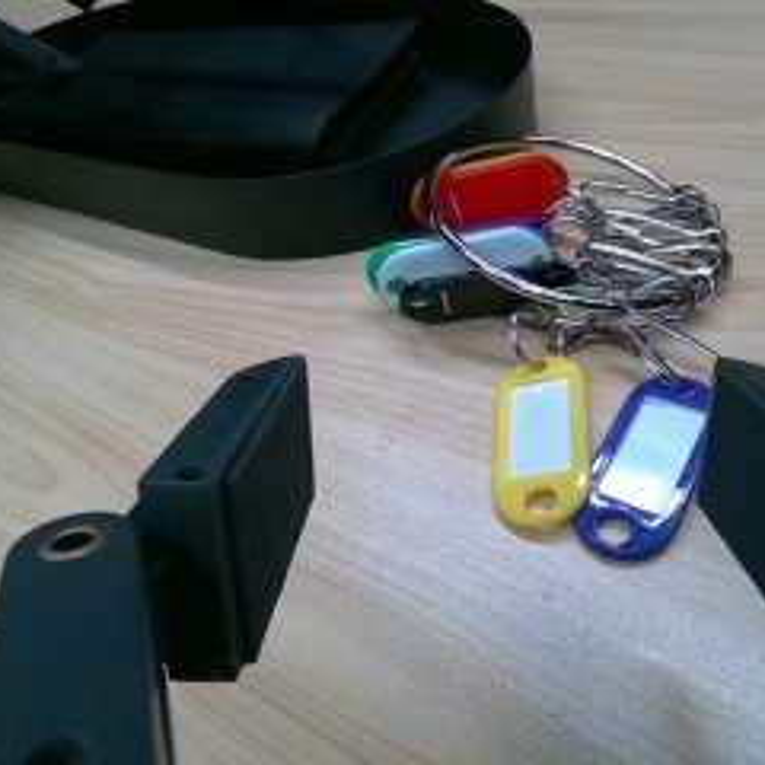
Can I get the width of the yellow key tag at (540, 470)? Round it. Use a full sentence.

The yellow key tag at (540, 470) is roughly 2 cm across.

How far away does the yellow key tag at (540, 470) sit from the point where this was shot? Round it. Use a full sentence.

The yellow key tag at (540, 470) appears at a camera distance of 15 cm.

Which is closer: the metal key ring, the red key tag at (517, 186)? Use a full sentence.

Measured from the camera, the closer of the metal key ring and the red key tag at (517, 186) is the metal key ring.

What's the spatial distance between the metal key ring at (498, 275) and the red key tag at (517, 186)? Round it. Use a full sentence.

distance from the metal key ring at (498, 275) to the red key tag at (517, 186) is roughly 5 cm

